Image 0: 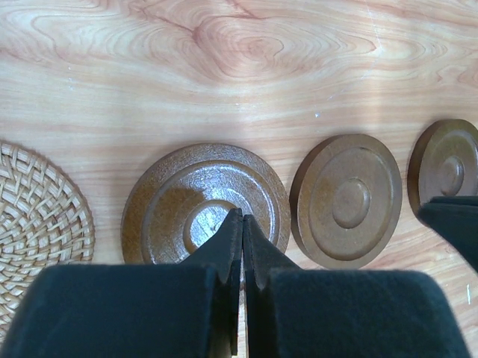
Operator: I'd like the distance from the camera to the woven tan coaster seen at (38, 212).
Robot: Seen from the camera, the woven tan coaster seen at (38, 212) lies at a depth of 14.6cm.
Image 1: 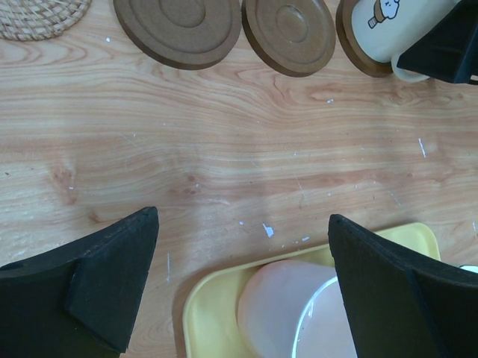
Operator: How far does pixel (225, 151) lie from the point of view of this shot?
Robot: The camera sees pixel (225, 151) at a depth of 25.9cm.
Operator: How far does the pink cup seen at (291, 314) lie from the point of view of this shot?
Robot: Seen from the camera, the pink cup seen at (291, 314) lies at a depth of 17.4cm.
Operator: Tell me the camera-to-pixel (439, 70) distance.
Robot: Seen from the camera, pixel (439, 70) lies at a depth of 26.6cm.
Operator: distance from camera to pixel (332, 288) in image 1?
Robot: From where the picture was taken, pixel (332, 288) in image 1 is about 23.1cm away.
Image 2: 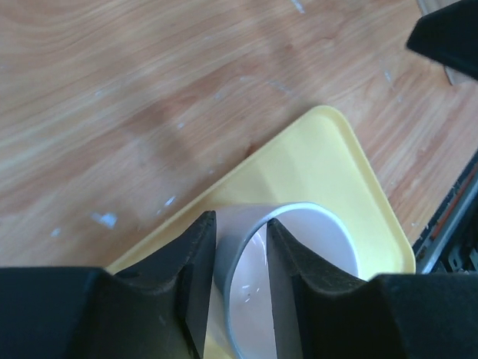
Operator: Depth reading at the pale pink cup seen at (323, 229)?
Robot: The estimated depth of the pale pink cup seen at (323, 229) from the camera is 17.0cm.
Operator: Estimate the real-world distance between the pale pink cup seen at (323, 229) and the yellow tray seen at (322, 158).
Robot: Taking depth into account, the pale pink cup seen at (323, 229) and the yellow tray seen at (322, 158) are 12.2cm apart.
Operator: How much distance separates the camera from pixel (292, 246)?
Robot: The z-distance from the camera to pixel (292, 246) is 10.1cm.
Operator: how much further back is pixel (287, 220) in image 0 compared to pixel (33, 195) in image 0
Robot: The depth gap between pixel (33, 195) in image 0 and the farther pixel (287, 220) in image 0 is 5.9cm.
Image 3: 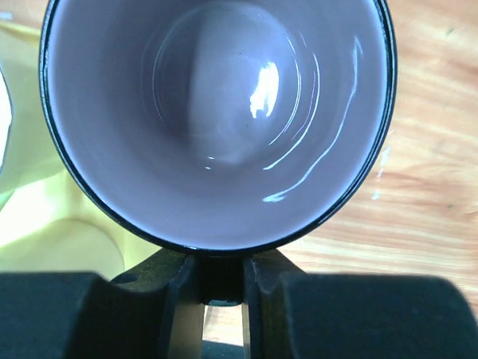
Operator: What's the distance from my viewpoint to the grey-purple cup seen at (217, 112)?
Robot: From the lens, the grey-purple cup seen at (217, 112) is about 13.9cm away.
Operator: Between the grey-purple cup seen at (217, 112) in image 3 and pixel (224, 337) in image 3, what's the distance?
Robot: Going straight from the grey-purple cup seen at (217, 112) in image 3 to pixel (224, 337) in image 3 covers 19.7cm.
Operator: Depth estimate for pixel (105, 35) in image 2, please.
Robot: Pixel (105, 35) in image 2 has a depth from the camera of 19.6cm.
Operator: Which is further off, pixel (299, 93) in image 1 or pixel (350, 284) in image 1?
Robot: Of pixel (299, 93) in image 1 and pixel (350, 284) in image 1, the more distant from the viewpoint is pixel (299, 93) in image 1.
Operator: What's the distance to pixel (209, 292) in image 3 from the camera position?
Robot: The range from the camera to pixel (209, 292) in image 3 is 11.4cm.
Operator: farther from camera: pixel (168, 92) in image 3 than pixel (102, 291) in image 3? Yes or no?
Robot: yes
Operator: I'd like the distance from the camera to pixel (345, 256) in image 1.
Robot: Pixel (345, 256) in image 1 sits 12.4cm from the camera.
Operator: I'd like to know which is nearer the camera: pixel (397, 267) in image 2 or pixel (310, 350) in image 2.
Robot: Looking at pixel (397, 267) in image 2 and pixel (310, 350) in image 2, what sits nearer the lens is pixel (310, 350) in image 2.
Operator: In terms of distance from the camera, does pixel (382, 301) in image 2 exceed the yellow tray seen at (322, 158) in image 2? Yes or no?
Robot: no
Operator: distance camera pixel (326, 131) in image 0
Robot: Measured from the camera, pixel (326, 131) in image 0 is 22.2cm away.
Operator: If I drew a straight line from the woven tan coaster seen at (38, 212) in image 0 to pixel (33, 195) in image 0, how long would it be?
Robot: The Euclidean distance from the woven tan coaster seen at (38, 212) in image 0 to pixel (33, 195) in image 0 measures 0.9cm.
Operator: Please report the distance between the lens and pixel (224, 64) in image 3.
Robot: The estimated depth of pixel (224, 64) in image 3 from the camera is 13.5cm.
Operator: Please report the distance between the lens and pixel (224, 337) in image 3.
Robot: Along the camera's viewing axis, pixel (224, 337) in image 3 is 25.3cm out.
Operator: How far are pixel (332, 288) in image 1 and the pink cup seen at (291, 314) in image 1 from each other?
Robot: The distance separating pixel (332, 288) in image 1 and the pink cup seen at (291, 314) in image 1 is roughly 7.1cm.
